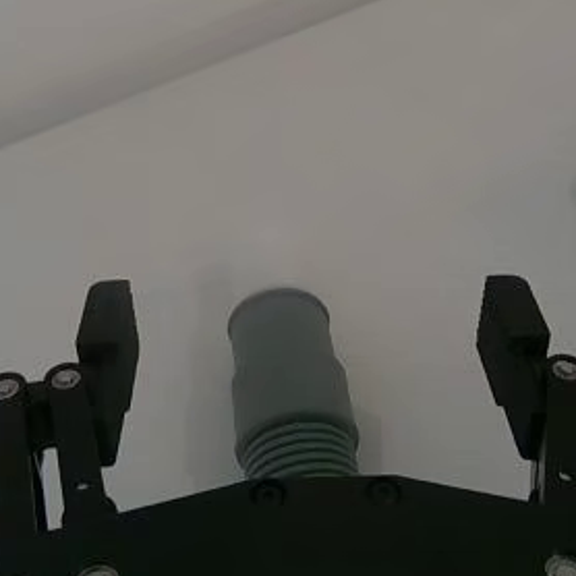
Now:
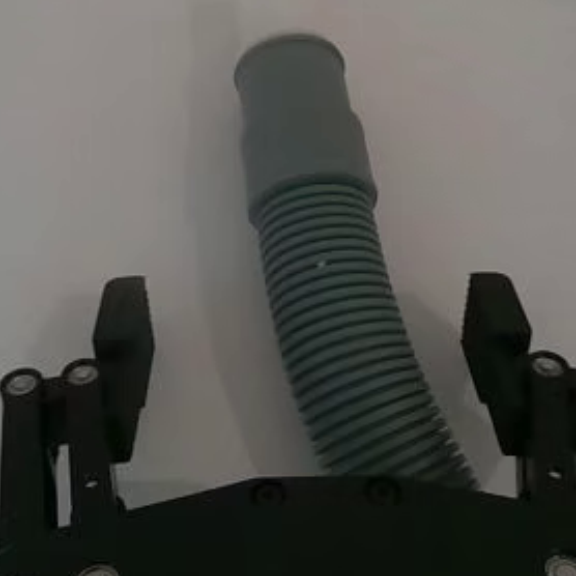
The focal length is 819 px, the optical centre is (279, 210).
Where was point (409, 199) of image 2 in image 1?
[399, 437]
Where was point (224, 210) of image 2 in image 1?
[223, 457]
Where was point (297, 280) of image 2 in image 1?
hidden
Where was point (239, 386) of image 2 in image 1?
out of view
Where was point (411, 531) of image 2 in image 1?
on the gripper
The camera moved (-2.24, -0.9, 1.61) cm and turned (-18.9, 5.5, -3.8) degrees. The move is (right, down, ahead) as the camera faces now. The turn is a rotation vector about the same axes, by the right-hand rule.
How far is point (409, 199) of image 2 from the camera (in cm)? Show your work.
Match in image 1: (399, 437)
Lens distortion: small
With the camera's turn undone = (399, 437) rotated by (18.9, -5.5, 3.8) degrees = (310, 165)
Shift in x = 310 - 409 = -99 px
Pixels from centre = 310 - 279 = 31 px
Depth = (focal length * move right - pixels from centre * move ahead) / shift = (819 * (-2.24) - 31 * 1.61) / (-99) = (-1834.56 - 49.91) / (-99) = -1884.47 / (-99) = 19.0 cm
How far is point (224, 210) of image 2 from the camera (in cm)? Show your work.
Match in image 1: (223, 457)
Lens distortion: small
With the camera's turn undone = (223, 457) rotated by (18.9, -5.5, 3.8) degrees = (140, 174)
Shift in x = 140 - 224 = -84 px
Pixels from centre = 140 - 279 = -139 px
Depth = (focal length * move right - pixels from centre * move ahead) / shift = (819 * (-2.24) - (-139) * 1.61) / (-84) = (-1834.56 - (-223.79)) / (-84) = -1610.77 / (-84) = 19.2 cm
